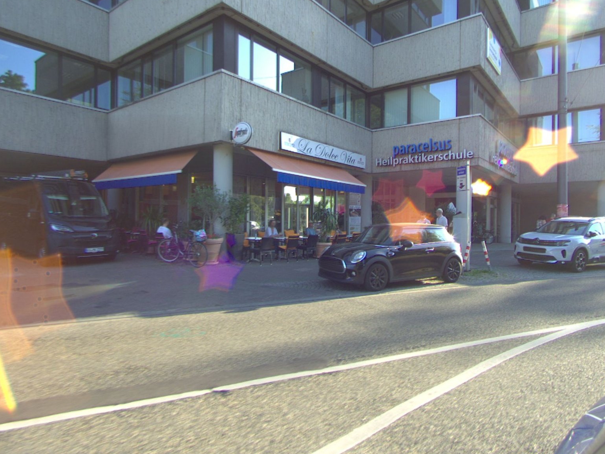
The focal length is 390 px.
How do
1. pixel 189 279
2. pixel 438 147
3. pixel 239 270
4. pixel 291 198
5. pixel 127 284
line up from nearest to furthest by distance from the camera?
pixel 127 284 → pixel 189 279 → pixel 239 270 → pixel 438 147 → pixel 291 198

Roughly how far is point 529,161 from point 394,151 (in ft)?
34.2

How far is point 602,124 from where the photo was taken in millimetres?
21883

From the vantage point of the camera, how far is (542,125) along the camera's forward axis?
77.4ft

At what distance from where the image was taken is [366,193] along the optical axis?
64.0ft

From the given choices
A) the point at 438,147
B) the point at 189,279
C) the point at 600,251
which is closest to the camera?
the point at 189,279

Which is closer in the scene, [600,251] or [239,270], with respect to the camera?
[239,270]

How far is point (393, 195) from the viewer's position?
26.6m

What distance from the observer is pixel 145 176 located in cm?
1259

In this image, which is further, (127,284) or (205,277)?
(205,277)

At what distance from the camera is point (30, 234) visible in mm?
10855

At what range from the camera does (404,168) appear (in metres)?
18.3

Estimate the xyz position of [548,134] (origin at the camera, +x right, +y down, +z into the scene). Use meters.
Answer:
(14.34, -5.23, 23.38)

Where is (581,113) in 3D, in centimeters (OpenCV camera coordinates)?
(1560, -611, 2252)

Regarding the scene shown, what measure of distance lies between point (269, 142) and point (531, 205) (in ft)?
107

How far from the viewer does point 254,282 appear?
29.7ft

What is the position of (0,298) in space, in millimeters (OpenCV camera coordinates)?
(-5544, 1263, 6920)

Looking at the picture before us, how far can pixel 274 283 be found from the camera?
9160mm

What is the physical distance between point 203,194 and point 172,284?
3.74 meters

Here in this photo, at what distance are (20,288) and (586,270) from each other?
15065 mm

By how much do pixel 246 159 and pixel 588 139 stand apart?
62.8ft

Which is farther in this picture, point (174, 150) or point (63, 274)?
point (174, 150)

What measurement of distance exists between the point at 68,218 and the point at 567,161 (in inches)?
792
